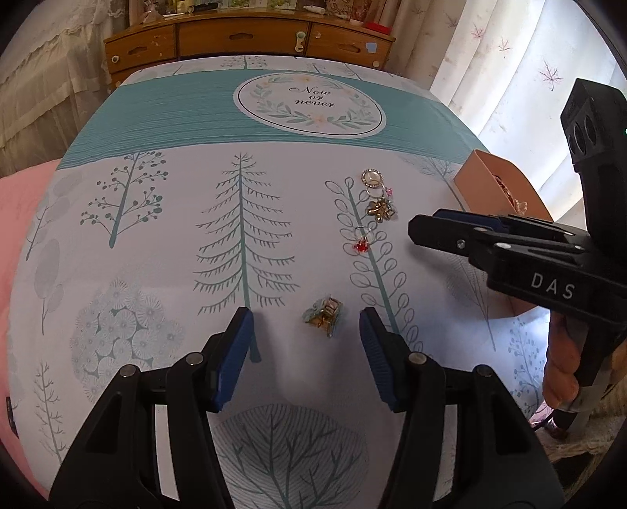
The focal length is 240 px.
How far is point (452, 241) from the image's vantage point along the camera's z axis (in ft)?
0.38

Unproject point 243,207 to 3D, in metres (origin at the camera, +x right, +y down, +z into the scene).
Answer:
(-0.044, -0.026, 0.163)

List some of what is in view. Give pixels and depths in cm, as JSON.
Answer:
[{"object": "small blue-and-gold flower earring", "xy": [323, 312], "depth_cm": 13.1}, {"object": "tiny red charm", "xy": [361, 245], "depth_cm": 16.2}]

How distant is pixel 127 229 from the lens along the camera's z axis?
0.14 meters

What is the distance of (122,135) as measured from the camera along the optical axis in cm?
18.8

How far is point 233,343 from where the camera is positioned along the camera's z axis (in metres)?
0.08

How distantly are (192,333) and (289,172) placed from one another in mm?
139

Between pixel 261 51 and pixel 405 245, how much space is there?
91.6 centimetres

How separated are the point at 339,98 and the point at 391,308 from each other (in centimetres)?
28.3

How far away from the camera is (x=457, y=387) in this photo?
2.36 inches

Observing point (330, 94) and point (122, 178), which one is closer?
point (122, 178)

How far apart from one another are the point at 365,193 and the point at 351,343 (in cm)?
11.9

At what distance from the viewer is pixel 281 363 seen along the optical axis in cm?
11.6

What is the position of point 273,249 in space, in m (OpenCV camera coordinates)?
(-0.021, 0.002, 0.151)

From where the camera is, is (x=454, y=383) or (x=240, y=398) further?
(x=240, y=398)

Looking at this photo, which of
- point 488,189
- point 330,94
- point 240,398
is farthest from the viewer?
point 330,94

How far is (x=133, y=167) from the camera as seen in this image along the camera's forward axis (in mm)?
167

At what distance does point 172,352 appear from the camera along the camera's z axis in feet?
0.35
